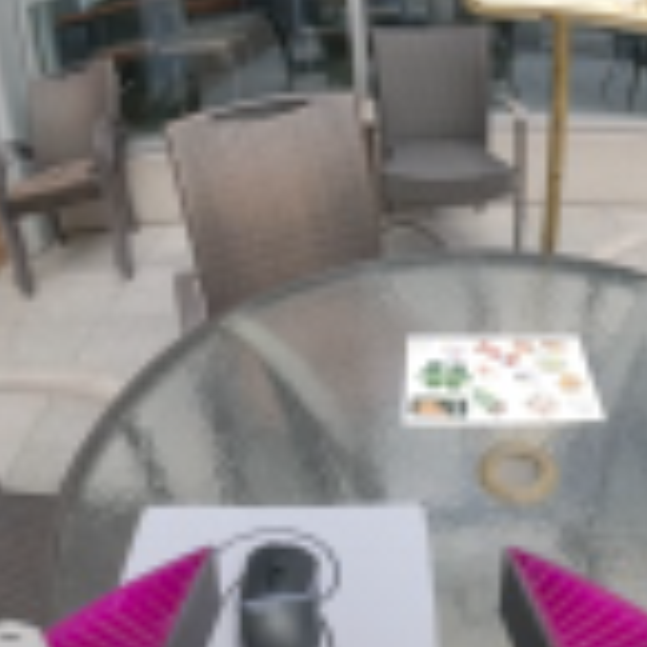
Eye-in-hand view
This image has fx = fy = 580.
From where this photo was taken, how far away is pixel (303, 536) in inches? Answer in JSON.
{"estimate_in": 19.2}
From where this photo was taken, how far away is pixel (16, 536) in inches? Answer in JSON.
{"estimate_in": 35.9}
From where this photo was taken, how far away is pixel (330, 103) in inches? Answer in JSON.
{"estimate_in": 56.1}
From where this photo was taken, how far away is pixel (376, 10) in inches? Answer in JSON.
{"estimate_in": 104.5}
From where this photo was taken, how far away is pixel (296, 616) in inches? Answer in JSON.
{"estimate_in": 15.2}
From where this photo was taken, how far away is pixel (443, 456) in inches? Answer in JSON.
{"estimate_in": 21.6}
